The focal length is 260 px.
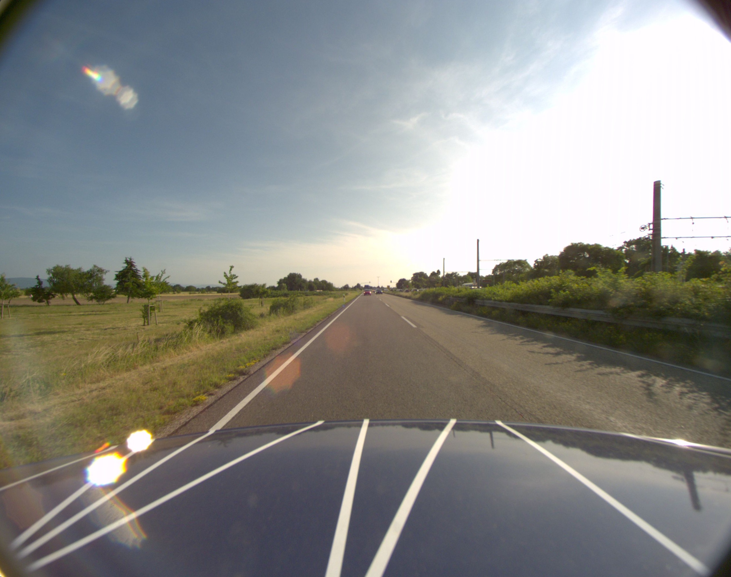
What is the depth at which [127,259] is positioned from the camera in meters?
52.6

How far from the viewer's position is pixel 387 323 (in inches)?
481

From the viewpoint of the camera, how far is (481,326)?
410 inches

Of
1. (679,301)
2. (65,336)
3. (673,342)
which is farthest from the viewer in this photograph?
(65,336)

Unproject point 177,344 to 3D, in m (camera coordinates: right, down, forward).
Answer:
(-8.06, 2.26, 10.93)

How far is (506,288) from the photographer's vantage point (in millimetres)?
16064

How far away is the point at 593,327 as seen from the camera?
7.41 meters

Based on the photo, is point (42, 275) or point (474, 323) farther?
point (42, 275)

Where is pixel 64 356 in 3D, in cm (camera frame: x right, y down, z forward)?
(-1205, 258, 1022)

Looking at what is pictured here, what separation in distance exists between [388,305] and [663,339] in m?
18.7

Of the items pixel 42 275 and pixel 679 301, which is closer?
pixel 679 301

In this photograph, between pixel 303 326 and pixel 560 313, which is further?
pixel 303 326

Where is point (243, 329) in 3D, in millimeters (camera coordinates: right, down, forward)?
(-6896, 2140, 14388)

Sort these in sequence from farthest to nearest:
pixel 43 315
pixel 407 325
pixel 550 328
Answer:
1. pixel 43 315
2. pixel 407 325
3. pixel 550 328

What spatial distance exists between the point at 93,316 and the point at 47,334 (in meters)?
14.3

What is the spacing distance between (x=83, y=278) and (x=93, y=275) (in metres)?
1.45

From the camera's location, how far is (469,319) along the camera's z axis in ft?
41.2

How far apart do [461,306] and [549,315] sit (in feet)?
25.1

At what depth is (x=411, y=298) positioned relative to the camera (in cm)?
3400

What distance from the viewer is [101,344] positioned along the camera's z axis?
1248 cm

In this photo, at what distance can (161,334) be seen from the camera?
1481 centimetres

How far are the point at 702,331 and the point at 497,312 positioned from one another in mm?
8006

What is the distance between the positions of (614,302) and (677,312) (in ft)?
3.80
